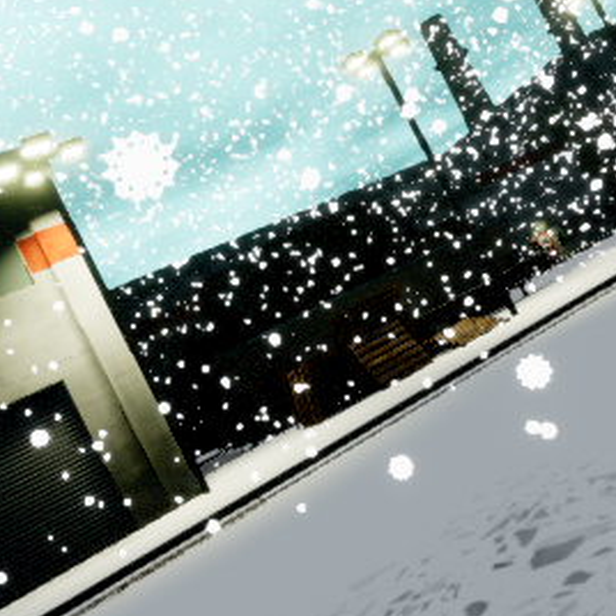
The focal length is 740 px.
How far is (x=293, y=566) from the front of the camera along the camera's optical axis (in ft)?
27.7

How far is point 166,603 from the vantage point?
10147mm

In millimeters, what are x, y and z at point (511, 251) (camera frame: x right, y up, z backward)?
(9847, 2685, -34406)

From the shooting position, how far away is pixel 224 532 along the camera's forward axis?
13.5 meters

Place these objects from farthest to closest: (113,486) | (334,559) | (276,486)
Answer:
(113,486) → (276,486) → (334,559)

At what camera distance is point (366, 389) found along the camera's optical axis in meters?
23.6

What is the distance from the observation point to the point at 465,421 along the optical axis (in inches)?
454

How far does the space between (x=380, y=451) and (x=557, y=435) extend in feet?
18.2

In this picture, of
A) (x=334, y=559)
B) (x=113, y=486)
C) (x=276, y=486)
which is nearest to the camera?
(x=334, y=559)

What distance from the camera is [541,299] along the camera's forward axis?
24.3 m

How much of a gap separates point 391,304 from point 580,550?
1949 centimetres

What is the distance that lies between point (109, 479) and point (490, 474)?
15.0 meters

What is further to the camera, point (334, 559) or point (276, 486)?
point (276, 486)

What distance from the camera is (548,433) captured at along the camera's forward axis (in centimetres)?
724

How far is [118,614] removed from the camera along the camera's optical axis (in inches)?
440

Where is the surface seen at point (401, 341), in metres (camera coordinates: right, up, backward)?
(3.01, -1.04, -22.81)

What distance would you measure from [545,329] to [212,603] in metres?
11.7

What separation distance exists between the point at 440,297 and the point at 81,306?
1686 cm

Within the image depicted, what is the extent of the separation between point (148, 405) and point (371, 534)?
13783 millimetres

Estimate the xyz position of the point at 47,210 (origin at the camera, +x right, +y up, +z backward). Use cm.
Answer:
(-719, 274, -2125)

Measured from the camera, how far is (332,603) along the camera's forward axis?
6.45 metres

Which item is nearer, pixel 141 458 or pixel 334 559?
pixel 334 559
